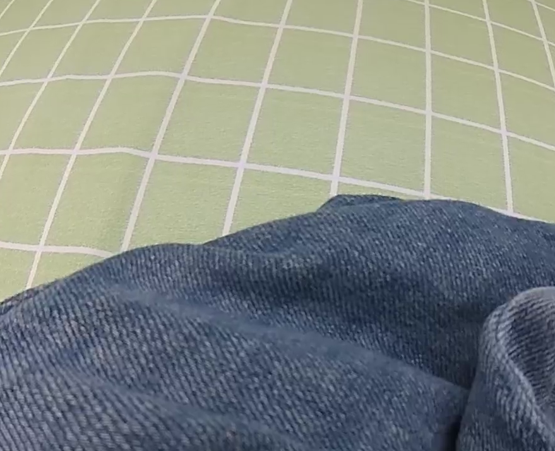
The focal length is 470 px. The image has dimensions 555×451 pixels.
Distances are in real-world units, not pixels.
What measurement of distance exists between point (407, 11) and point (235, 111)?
5.96 inches

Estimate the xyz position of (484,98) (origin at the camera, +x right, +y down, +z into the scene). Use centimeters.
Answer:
(12.4, -8.6, 27.3)

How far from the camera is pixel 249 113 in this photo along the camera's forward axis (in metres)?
0.258

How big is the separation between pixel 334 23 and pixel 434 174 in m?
0.127

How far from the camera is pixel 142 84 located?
10.55 inches

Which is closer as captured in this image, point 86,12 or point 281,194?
point 281,194

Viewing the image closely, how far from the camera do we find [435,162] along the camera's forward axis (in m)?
0.248

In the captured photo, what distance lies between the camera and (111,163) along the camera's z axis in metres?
0.243

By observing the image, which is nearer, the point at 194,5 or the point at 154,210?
the point at 154,210

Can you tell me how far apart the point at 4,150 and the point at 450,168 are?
253 millimetres

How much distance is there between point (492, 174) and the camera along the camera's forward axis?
0.247m

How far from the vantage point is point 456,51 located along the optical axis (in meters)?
0.291

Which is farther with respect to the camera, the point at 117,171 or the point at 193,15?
the point at 193,15

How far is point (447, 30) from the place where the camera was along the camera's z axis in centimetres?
30.1

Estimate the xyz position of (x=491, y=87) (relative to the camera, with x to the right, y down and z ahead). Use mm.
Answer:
(132, -97, 279)

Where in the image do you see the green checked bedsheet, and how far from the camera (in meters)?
[192,74], 0.271 meters

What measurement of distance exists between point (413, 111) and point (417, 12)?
0.328ft

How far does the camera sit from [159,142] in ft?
0.817
